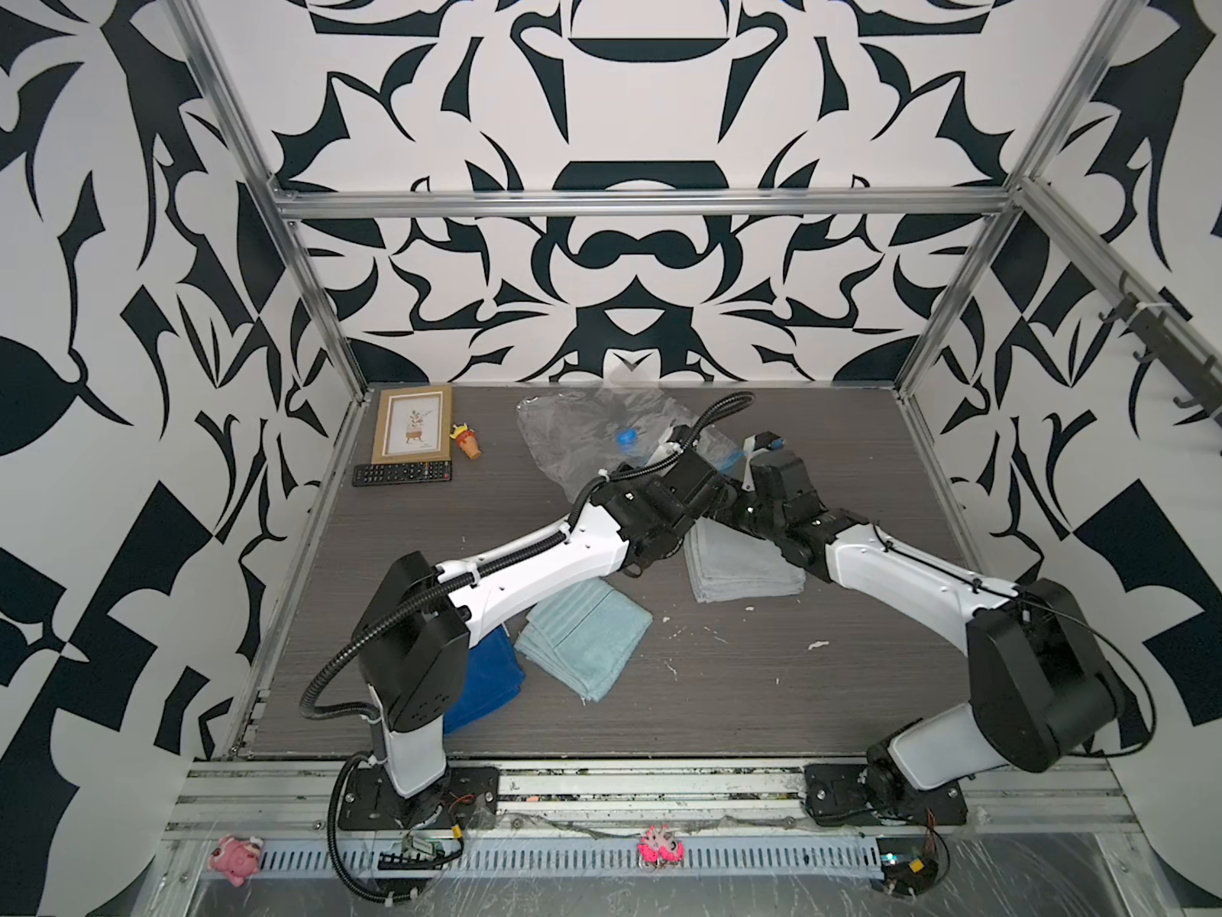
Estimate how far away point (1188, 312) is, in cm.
67.5
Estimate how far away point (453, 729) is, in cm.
80.5
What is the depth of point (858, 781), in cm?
76.6
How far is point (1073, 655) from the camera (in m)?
0.457
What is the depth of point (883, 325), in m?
1.166
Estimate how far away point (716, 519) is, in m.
0.801
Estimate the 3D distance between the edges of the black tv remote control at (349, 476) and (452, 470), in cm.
18.2
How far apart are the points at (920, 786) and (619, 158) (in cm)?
91.8
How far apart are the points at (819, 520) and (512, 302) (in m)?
0.715
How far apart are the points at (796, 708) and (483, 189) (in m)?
0.929
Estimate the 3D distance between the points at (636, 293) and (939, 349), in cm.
62.1
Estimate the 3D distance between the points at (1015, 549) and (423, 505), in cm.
101.6
